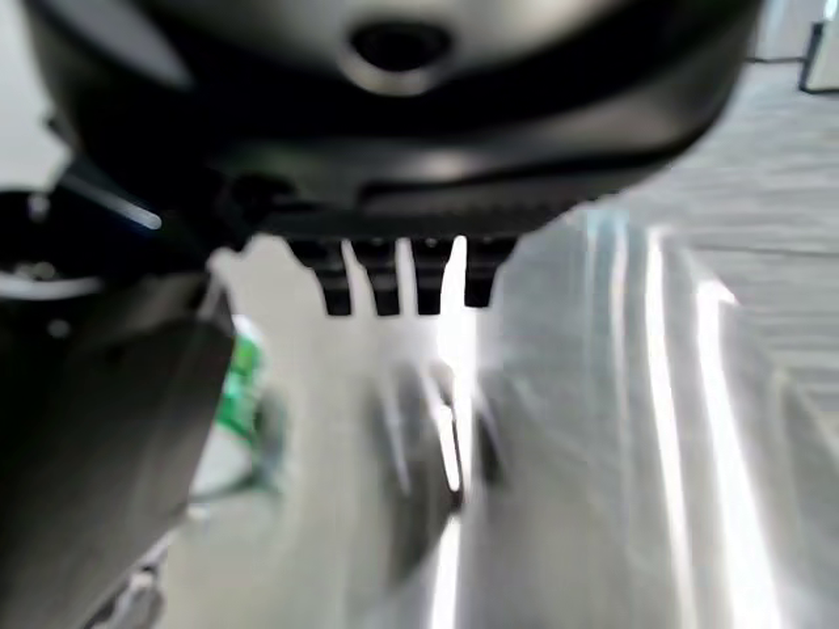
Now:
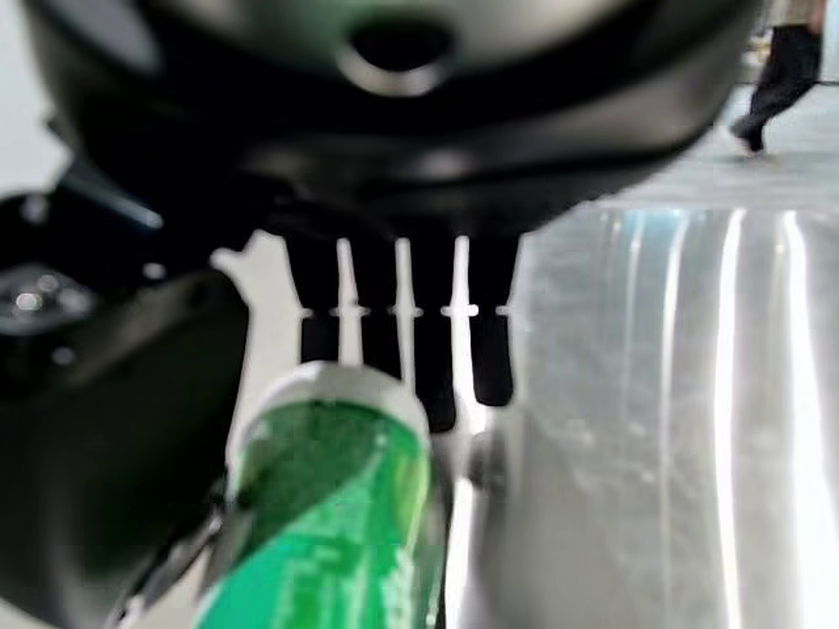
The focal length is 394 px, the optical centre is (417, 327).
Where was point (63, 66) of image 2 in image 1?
on the gripper
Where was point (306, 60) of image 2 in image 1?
on the gripper
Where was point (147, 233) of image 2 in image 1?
on the gripper
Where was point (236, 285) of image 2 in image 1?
on the gripper
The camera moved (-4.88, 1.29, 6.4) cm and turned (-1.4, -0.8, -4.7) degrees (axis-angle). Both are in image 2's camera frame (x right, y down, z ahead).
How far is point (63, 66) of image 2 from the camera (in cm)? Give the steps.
Same point in image 1: it moves with the camera, so can't triangulate
Estimated depth ≈ 4.7 cm
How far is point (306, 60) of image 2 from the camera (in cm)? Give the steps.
Same point in image 1: it moves with the camera, so can't triangulate
Estimated depth ≈ 4.6 cm
